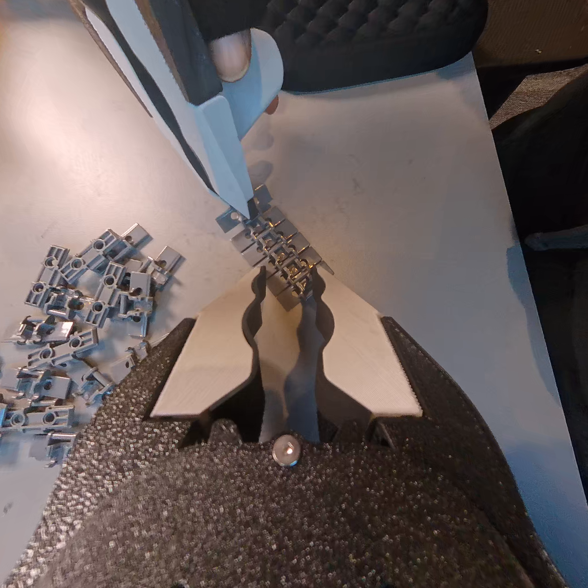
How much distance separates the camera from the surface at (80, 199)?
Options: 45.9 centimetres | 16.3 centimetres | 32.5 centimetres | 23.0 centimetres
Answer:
16.3 centimetres
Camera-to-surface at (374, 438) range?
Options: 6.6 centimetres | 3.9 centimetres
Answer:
6.6 centimetres
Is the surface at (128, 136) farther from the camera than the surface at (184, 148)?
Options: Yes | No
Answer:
Yes
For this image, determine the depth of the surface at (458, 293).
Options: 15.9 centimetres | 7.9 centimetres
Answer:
15.9 centimetres
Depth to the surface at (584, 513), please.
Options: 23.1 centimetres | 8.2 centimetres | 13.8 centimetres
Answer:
13.8 centimetres
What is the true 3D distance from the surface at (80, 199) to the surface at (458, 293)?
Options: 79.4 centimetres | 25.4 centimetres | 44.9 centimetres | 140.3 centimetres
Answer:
25.4 centimetres
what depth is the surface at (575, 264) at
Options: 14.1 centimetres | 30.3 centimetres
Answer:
14.1 centimetres
